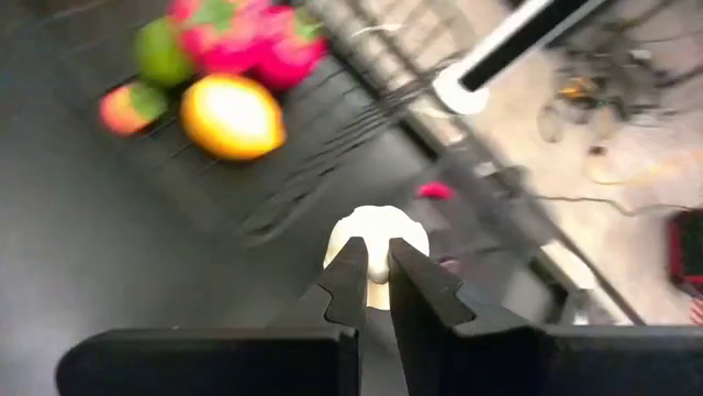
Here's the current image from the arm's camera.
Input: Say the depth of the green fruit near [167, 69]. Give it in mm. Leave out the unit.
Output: 291
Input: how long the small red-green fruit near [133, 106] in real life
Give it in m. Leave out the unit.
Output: 0.050
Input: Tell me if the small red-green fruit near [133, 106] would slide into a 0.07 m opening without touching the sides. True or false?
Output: true
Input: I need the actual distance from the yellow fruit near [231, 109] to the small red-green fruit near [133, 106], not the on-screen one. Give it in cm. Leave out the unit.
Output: 7.7
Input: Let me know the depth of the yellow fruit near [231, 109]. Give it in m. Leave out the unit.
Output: 0.286
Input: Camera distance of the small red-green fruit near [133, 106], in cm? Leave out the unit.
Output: 28.2
